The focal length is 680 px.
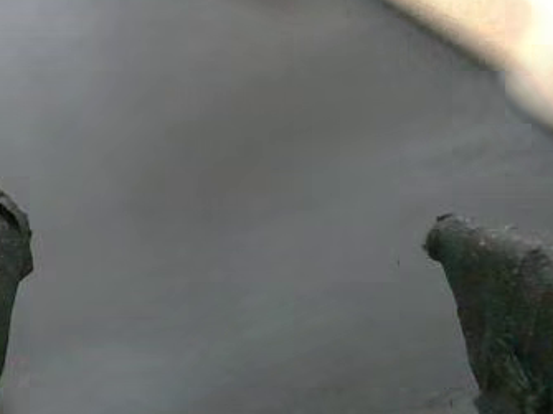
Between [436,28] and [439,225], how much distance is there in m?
0.204

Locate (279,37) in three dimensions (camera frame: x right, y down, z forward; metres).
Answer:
(0.001, -0.064, 0.250)

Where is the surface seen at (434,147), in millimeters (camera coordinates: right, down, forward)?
(50, -19, 222)

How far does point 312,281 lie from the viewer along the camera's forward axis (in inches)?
6.43

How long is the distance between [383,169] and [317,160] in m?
0.021

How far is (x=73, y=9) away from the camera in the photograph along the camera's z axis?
226mm

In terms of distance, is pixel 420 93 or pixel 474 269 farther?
pixel 420 93

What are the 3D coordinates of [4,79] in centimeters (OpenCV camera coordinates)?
(-8.2, -3.8, 19.1)

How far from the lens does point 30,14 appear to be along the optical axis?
0.709ft

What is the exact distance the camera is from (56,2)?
0.225 metres

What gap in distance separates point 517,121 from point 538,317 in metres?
0.180

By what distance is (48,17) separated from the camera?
21.8 centimetres

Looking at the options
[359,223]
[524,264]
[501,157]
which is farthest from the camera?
[501,157]

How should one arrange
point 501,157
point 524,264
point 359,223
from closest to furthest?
1. point 524,264
2. point 359,223
3. point 501,157

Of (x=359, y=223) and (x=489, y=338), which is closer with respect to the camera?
(x=489, y=338)

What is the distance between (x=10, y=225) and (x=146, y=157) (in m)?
0.093

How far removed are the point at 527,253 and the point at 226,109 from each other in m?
0.134

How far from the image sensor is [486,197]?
20.9 centimetres

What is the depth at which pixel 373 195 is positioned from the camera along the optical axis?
0.642 ft

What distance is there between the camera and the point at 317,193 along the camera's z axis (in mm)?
190

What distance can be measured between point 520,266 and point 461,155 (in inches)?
5.55

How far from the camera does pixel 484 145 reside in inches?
9.09

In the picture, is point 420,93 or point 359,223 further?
point 420,93
